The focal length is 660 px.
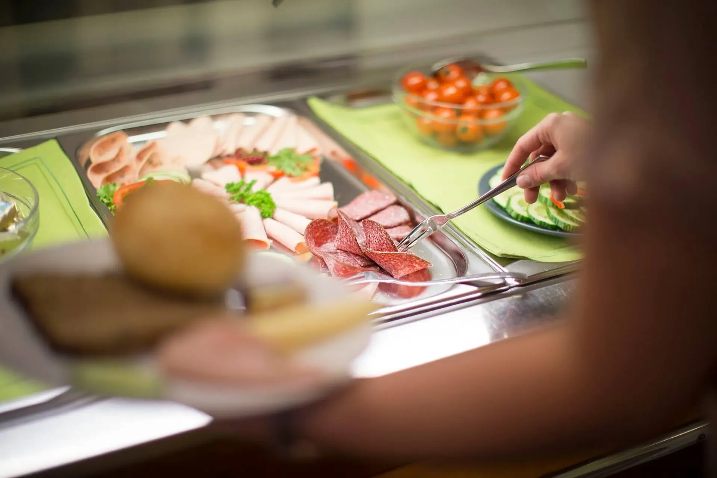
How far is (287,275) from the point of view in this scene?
563mm

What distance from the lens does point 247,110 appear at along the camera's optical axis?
1607 millimetres

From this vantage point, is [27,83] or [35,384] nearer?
[35,384]

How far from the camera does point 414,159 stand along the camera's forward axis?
148 centimetres

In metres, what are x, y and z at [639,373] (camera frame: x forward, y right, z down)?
(0.50, 0.21, 0.10)

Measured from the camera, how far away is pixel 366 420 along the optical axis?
55 cm

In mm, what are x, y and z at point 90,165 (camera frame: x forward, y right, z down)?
(1346, -549, -152)

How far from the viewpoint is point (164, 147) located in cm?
145

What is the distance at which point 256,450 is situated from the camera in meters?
0.79

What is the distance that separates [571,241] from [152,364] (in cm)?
88

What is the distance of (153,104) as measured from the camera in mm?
1560

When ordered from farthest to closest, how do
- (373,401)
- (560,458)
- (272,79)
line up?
(272,79) → (560,458) → (373,401)

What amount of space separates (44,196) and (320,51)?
87cm

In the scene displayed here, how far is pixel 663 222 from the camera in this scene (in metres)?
0.45

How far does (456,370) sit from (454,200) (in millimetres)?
788

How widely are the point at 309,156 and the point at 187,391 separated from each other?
106 cm

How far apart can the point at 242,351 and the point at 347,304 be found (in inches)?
4.1

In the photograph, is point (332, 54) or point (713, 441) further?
point (332, 54)

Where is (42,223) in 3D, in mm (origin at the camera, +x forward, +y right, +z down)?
(1103, -531, -26)

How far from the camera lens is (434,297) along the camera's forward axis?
3.17 feet

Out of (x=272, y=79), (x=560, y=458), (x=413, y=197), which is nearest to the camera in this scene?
(x=560, y=458)

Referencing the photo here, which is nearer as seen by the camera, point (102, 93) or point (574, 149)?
point (574, 149)

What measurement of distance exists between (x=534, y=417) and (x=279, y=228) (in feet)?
2.60
